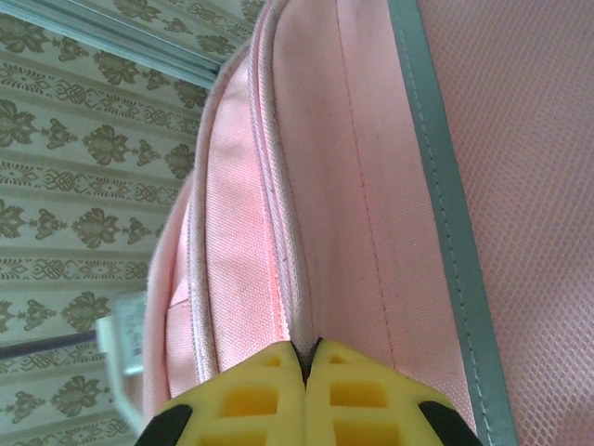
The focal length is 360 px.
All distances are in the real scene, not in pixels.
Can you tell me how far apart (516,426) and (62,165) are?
2.164 feet

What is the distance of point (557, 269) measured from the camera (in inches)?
3.75

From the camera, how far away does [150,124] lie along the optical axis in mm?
657

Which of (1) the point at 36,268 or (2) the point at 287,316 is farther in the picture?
(1) the point at 36,268

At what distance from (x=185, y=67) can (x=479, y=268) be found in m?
0.691

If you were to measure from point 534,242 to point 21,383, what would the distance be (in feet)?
2.317

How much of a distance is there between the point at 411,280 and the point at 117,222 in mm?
628

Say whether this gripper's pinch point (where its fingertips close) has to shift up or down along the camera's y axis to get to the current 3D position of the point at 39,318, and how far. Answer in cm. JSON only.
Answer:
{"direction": "down", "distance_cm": 11.3}

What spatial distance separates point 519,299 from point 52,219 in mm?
649

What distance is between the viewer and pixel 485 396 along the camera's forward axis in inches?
3.77

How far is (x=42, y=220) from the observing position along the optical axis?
556 mm

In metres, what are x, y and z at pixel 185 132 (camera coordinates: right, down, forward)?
(-0.222, -0.175, 0.700)

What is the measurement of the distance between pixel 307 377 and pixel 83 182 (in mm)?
637

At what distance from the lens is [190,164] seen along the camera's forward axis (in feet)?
2.335

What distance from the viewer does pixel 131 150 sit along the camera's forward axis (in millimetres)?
638

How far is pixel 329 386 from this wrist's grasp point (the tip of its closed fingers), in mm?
26

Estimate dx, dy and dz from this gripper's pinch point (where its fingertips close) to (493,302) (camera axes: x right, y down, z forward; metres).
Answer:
(0.052, -0.014, 0.006)

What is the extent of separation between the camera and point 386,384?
6.9 cm

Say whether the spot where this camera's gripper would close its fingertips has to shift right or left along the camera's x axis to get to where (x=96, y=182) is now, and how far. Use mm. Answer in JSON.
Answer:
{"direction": "left", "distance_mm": 342}

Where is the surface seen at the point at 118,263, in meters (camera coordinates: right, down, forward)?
(-0.318, 0.071, 0.632)

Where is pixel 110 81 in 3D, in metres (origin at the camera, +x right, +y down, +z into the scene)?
(-0.320, -0.240, 0.609)

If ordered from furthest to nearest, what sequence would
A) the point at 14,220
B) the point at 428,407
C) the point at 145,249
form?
the point at 145,249 → the point at 14,220 → the point at 428,407

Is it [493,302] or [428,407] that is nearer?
[428,407]

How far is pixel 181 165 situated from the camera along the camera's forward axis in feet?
2.294

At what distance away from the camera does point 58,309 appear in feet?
1.885

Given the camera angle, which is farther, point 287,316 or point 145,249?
point 145,249

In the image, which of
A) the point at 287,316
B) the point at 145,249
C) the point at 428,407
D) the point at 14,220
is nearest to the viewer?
the point at 428,407
